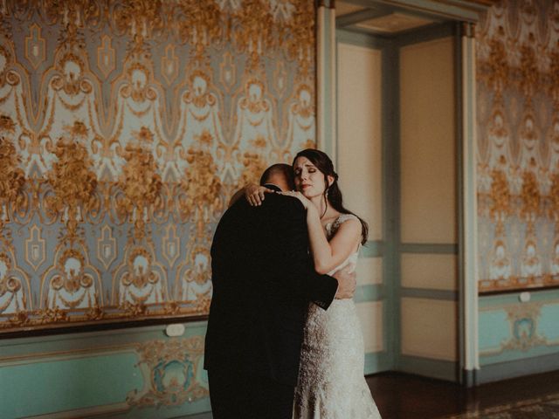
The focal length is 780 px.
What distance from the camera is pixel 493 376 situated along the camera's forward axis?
20.8ft

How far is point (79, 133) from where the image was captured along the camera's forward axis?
426 cm

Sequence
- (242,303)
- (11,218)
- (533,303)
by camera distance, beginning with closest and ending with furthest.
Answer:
(242,303) → (11,218) → (533,303)

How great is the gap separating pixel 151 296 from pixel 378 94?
3067mm

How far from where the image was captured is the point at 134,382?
14.6 feet

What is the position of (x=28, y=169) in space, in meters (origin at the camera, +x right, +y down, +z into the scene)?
(-1.31, -0.21, 4.07)

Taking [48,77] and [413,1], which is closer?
[48,77]

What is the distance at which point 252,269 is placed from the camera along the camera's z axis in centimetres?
292

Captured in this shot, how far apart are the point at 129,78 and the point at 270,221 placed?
194 centimetres

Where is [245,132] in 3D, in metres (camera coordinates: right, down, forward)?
(-0.21, -0.49, 4.94)

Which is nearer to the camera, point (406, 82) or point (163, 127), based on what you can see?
point (163, 127)

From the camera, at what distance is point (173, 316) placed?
4617 mm

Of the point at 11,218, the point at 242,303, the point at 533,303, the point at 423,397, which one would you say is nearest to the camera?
the point at 242,303

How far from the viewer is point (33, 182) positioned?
409cm

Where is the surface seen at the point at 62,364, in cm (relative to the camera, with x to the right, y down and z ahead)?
(-116, 83, 417)

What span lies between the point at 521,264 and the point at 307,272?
4.27 meters

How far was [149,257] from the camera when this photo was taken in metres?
4.52

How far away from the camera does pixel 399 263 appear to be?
6.61 m

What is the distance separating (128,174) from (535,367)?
4.15 m

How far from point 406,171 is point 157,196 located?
2730 millimetres

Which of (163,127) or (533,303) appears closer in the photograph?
(163,127)

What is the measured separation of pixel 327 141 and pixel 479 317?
2125 mm

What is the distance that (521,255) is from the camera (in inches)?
265
